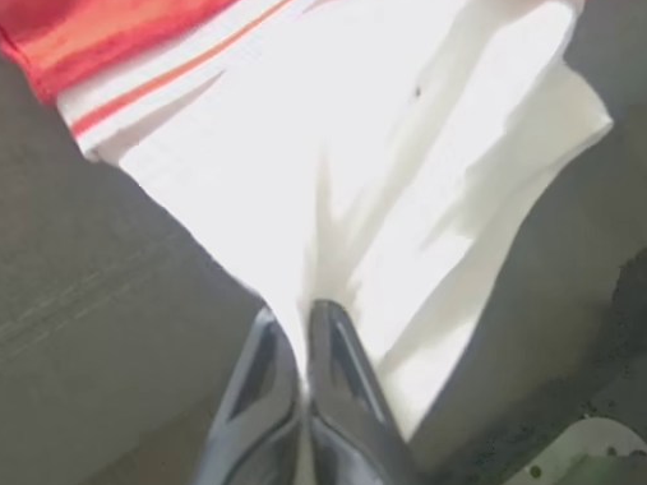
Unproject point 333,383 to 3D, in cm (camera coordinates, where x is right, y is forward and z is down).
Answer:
(0.1, 8.6, 2.0)

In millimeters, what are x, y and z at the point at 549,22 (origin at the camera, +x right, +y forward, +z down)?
(57, 162, -56)

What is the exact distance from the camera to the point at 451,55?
153 millimetres

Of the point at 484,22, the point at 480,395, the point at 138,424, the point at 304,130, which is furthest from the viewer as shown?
the point at 480,395

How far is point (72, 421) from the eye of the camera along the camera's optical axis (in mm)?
174

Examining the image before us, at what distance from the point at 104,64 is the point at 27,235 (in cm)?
5.0

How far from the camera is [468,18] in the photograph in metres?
0.159

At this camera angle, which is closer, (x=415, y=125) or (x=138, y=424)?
(x=415, y=125)

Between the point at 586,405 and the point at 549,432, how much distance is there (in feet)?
0.109

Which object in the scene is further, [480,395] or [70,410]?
[480,395]

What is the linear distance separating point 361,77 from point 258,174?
0.037m

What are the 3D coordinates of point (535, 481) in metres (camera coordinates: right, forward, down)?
(0.130, 0.379, 0.147)

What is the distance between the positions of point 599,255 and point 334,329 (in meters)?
0.642

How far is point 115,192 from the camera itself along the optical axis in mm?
177

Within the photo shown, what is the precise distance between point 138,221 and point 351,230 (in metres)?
0.084

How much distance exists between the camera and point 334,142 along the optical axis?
0.133 metres

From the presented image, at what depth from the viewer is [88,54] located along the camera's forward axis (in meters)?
0.161

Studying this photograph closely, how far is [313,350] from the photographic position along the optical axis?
9.2cm

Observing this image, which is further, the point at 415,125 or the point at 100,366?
the point at 100,366

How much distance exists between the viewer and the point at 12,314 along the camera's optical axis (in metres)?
0.164

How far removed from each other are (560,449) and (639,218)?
395 mm

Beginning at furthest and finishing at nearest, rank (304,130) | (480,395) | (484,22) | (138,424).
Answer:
(480,395) → (138,424) → (484,22) → (304,130)

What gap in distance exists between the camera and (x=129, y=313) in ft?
0.590
